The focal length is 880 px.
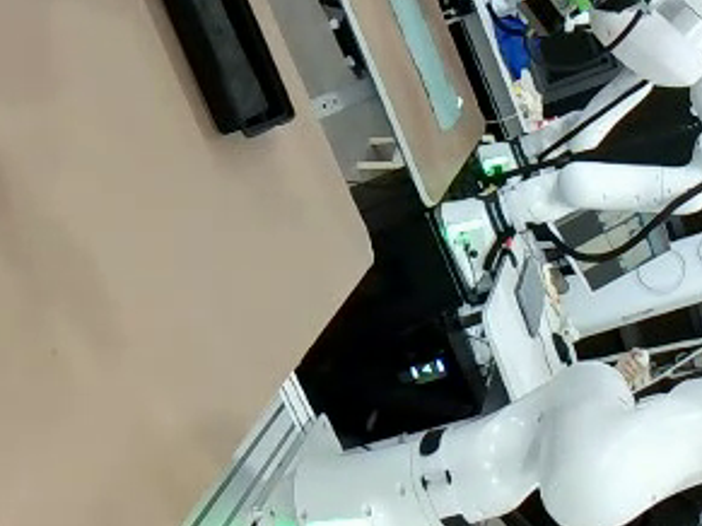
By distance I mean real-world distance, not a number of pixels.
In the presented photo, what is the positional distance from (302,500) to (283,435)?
92 millimetres

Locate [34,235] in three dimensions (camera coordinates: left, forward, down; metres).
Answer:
(0.196, 0.521, -0.019)

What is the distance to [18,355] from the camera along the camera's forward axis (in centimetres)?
47.1

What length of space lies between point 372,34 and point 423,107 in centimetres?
32.1

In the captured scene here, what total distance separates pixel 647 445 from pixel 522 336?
147.8 cm

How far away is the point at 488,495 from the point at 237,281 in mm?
377

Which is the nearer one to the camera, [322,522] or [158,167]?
[158,167]

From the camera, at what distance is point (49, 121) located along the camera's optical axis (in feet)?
1.867

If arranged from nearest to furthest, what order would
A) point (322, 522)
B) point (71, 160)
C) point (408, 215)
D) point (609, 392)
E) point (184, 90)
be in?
point (71, 160)
point (184, 90)
point (609, 392)
point (322, 522)
point (408, 215)

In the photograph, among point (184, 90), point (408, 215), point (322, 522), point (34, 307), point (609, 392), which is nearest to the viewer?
point (34, 307)

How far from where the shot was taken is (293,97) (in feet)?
3.252

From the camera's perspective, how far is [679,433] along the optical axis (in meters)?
0.795

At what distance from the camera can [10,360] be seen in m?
0.465

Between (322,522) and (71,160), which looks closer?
(71,160)

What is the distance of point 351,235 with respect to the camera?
1023 mm

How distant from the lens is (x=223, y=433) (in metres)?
0.638

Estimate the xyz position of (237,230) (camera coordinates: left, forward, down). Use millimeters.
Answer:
(101, 776, -29)

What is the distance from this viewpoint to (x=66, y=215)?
55.6 cm

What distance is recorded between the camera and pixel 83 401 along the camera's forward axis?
50.8 cm

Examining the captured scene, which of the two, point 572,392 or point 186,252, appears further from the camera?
point 572,392

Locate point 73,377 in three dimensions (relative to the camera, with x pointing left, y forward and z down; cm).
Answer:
(16.8, 50.8, 6.7)

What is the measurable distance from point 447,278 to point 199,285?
1.441 metres

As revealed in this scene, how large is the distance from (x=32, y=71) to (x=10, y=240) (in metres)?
0.136
